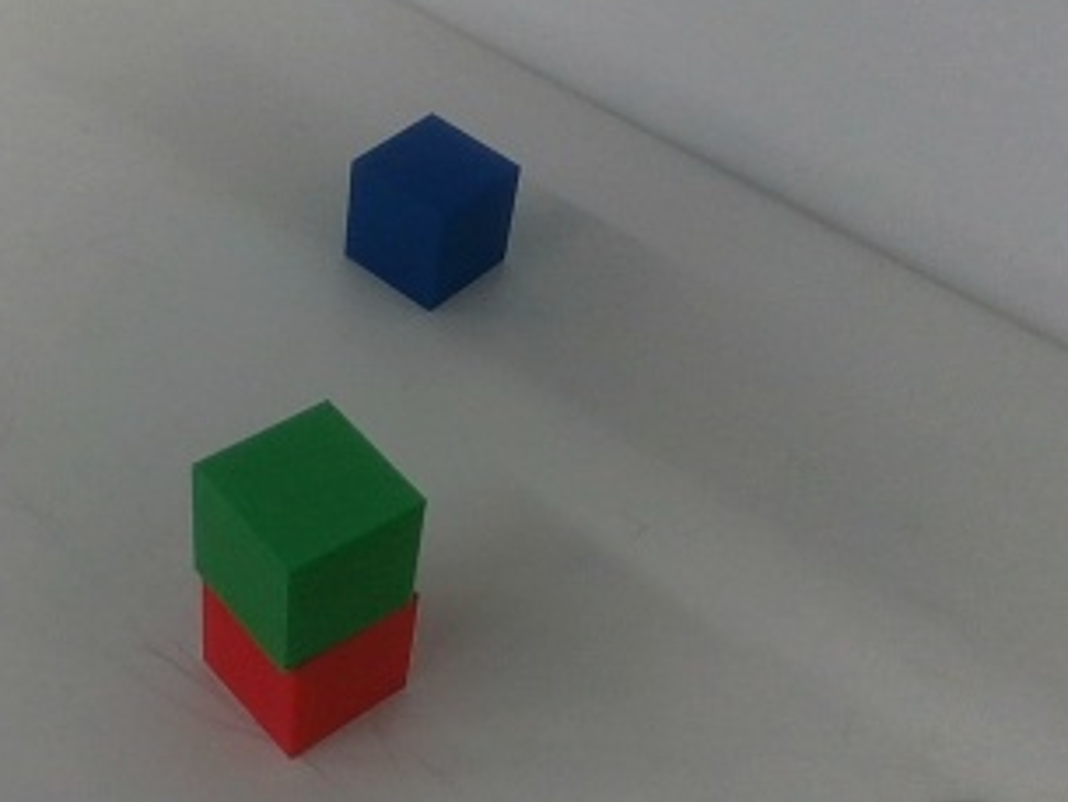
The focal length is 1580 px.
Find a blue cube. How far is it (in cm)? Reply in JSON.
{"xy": [432, 211], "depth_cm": 63.6}
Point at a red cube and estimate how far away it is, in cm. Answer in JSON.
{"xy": [309, 677], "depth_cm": 48.8}
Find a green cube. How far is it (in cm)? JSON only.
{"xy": [309, 516], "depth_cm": 45.4}
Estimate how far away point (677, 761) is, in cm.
52.6
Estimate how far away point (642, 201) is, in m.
0.732
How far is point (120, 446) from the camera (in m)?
0.603
